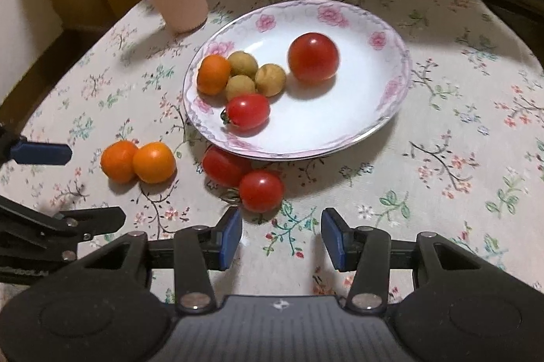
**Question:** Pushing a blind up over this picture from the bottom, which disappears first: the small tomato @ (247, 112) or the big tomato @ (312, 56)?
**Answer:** the small tomato

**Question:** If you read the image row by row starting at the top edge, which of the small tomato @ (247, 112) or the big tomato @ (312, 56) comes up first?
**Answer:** the big tomato

